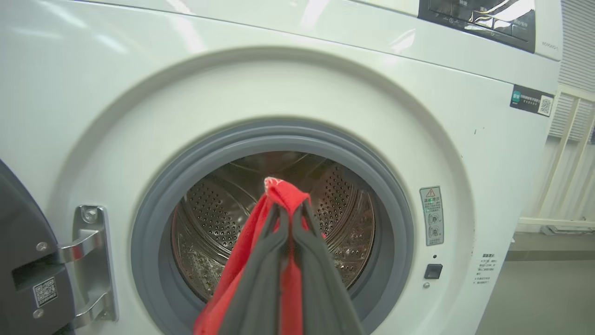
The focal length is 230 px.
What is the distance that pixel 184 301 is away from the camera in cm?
29.8

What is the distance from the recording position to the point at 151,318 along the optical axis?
28.7 cm

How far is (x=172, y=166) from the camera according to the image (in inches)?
9.24

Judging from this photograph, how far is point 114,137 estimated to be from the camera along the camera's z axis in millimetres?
228
